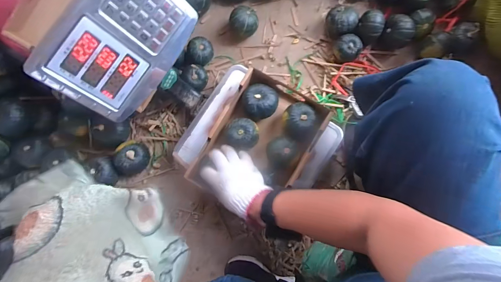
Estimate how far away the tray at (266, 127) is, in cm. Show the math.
Opposite edges: (269, 76), (203, 189)
Actual span ≈ 30.9 cm
Span in pixels = √((269 - 203)² + (189 - 76)²) = 131 px
Focal length ≈ 270 px
Depth = focal length × actual span / span in pixels = 270 × 30.9 / 131 = 63.7 cm
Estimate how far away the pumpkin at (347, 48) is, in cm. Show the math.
Opposite edges: (332, 48), (362, 48)
Actual span ≈ 8.3 cm
Span in pixels = 362 - 332 = 30 px
Depth = focal length × actual span / span in pixels = 270 × 8.3 / 30 = 74.7 cm
